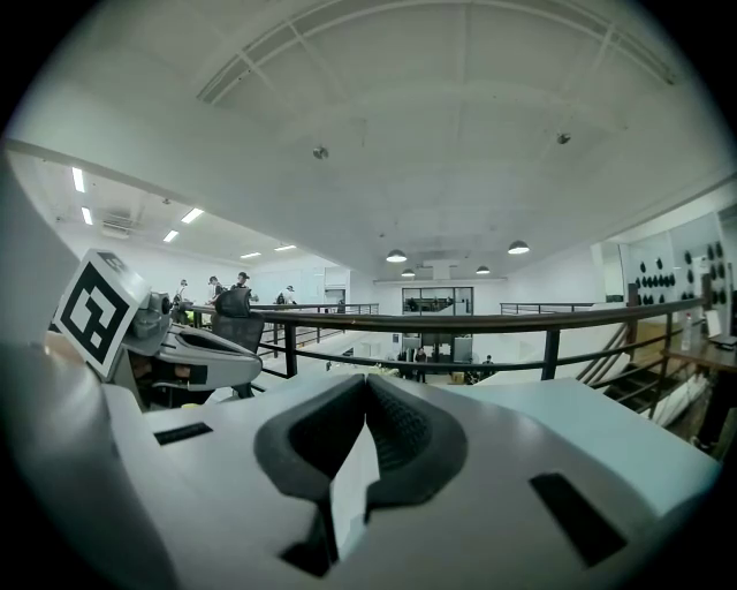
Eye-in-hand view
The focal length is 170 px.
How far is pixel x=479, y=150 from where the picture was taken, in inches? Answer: Looks like 82.7 in.
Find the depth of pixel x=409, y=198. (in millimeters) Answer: Depth: 3549 mm.
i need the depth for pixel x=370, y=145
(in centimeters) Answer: It's roughly 224.4 cm from the lens.
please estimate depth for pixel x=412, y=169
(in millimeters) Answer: About 2747 mm.
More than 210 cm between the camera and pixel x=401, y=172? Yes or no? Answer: yes
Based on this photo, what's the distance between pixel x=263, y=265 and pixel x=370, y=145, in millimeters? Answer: I'd say 6400 mm.
